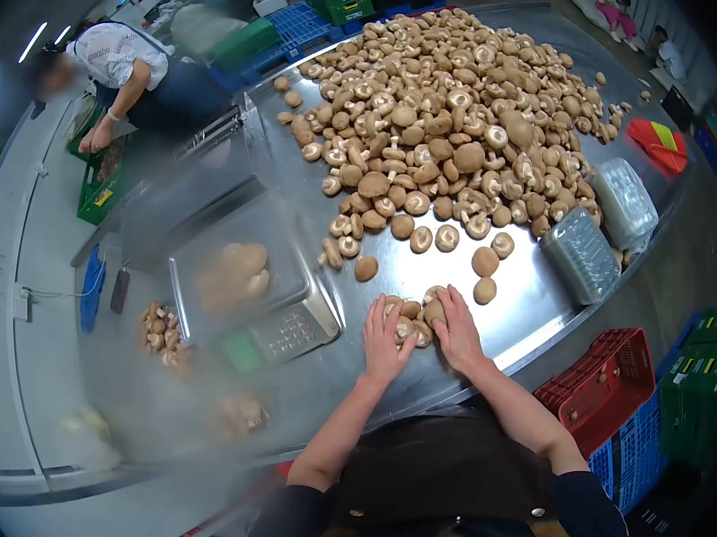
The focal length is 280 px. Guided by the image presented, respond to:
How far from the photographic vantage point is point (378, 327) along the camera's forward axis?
51.0 centimetres

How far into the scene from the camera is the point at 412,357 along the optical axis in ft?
1.770

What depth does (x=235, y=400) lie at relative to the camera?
1.939 feet

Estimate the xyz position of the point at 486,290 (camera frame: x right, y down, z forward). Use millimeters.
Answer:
(252, 44, 507)

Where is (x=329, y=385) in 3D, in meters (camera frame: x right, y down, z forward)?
(-0.059, 0.252, 0.562)

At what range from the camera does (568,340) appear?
1225 mm

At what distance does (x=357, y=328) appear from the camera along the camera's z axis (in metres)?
0.582

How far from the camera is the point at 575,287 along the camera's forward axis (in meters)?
0.455

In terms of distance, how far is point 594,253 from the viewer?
1.323 feet

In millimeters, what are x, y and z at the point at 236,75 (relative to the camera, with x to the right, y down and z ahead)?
(-1043, -1708, 1839)

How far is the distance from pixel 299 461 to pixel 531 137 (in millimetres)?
739

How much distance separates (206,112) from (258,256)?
73.5 centimetres

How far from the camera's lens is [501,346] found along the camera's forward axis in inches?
19.97

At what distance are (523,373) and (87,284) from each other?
2118mm

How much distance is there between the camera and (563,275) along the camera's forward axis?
47.8cm

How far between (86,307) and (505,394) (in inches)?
60.29
